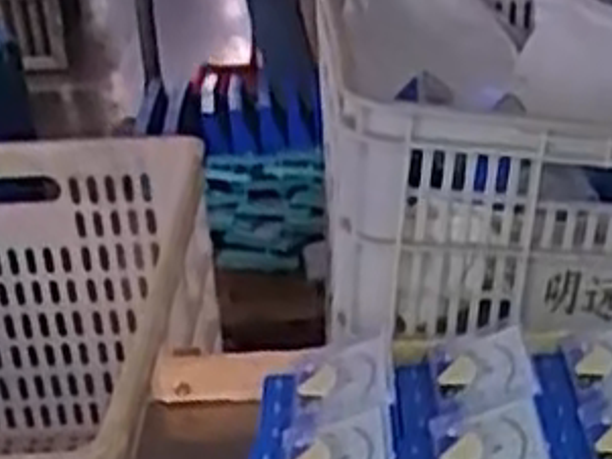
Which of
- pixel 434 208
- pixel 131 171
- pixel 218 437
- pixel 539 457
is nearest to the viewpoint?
pixel 539 457

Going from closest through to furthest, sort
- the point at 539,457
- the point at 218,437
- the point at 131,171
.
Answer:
1. the point at 539,457
2. the point at 218,437
3. the point at 131,171

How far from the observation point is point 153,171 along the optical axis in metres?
1.301

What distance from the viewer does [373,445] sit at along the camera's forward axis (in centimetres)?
76.4

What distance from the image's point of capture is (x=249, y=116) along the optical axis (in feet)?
6.788

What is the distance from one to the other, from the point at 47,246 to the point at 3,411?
0.716ft

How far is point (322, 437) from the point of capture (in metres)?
0.784

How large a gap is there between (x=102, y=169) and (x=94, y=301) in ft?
0.509

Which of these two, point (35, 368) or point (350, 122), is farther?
point (35, 368)

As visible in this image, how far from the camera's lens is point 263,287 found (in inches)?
68.22

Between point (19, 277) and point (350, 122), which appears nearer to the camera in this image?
point (350, 122)

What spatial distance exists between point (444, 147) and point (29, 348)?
654mm

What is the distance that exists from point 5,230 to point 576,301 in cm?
63.6

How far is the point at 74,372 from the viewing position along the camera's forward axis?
1.433m

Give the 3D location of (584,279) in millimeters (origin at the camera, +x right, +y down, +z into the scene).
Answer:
(222, 39, 1003)

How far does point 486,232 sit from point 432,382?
192 millimetres

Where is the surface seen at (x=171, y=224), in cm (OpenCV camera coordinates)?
(-13.5, -0.5, 133.2)

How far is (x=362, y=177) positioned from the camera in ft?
3.225

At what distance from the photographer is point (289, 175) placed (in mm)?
1895

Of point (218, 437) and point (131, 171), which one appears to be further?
point (131, 171)

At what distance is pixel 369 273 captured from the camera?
40.28 inches

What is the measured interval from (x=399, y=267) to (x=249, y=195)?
91.0 cm

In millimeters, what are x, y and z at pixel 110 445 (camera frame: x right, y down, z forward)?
(-136, 152, 914)
